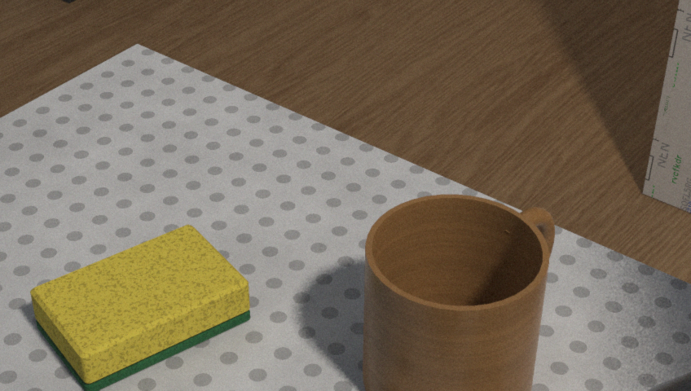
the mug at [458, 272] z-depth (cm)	61
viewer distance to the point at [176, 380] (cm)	60
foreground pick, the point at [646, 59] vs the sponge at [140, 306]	sponge at [140, 306]
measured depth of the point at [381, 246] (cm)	58
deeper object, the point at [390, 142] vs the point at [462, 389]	point at [390, 142]
